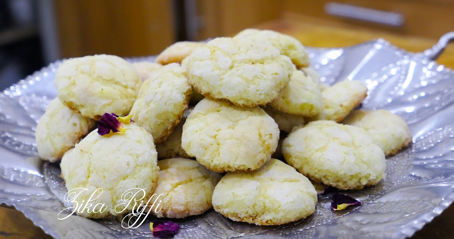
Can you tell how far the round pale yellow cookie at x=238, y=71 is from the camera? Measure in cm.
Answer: 32 cm.
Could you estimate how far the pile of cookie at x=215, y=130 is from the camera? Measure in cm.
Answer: 31 cm.
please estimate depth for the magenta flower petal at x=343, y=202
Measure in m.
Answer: 0.31 m.
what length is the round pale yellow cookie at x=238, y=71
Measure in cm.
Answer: 5 cm.
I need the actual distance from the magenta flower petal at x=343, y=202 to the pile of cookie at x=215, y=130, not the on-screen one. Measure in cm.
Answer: 7 cm.
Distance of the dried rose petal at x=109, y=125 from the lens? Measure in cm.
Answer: 32 cm.
